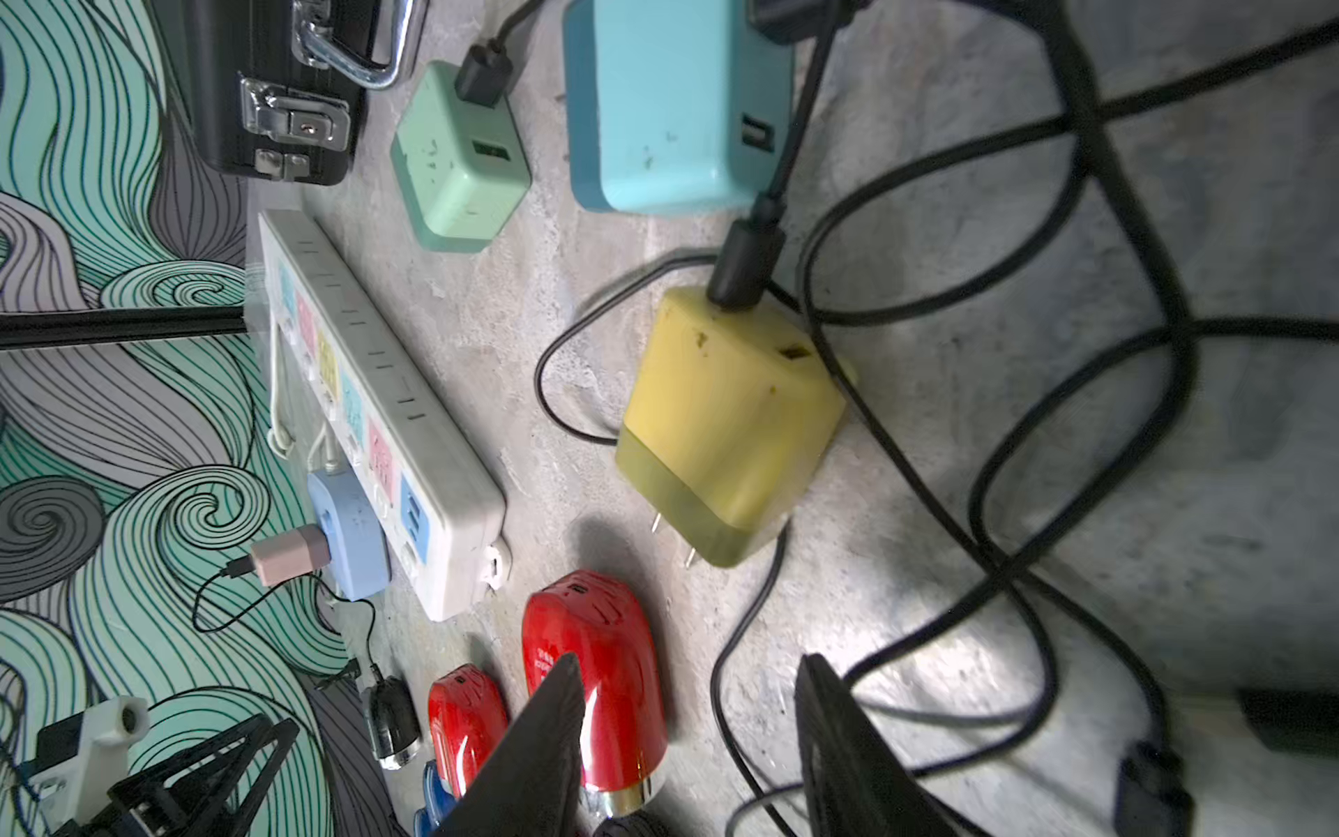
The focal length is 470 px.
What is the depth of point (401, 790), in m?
0.567
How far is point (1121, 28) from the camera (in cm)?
6.8
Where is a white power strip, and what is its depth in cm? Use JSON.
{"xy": [434, 495], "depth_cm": 21.1}
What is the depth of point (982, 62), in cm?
7.9
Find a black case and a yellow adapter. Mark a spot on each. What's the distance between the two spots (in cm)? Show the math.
Black case: at (225, 42), depth ≈ 19.9 cm
Yellow adapter: at (736, 405), depth ≈ 9.3 cm
Offset across the image ≈ 25.0 cm
Depth offset = 19.9 - 9.3 = 10.6 cm
Total distance = √(offset across the image² + depth offset²) = √(25.0² + 10.6²) = 27.2 cm
